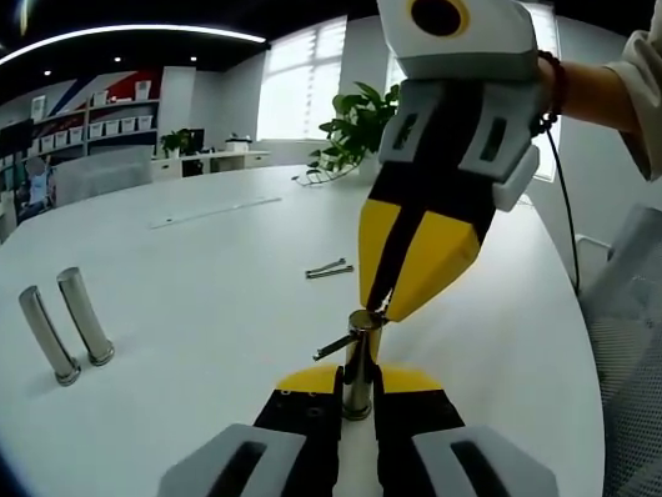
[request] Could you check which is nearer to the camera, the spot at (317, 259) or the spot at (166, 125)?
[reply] The spot at (317, 259).
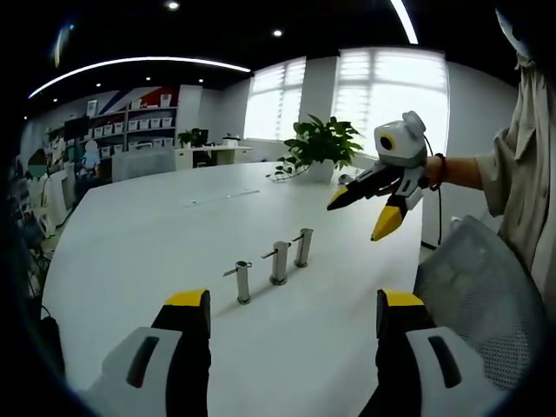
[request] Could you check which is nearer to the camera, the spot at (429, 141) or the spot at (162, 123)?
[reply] The spot at (429, 141).
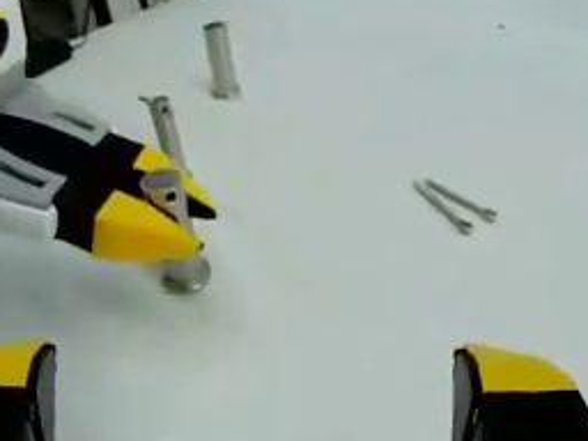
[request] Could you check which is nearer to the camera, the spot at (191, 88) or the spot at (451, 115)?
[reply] The spot at (451, 115).
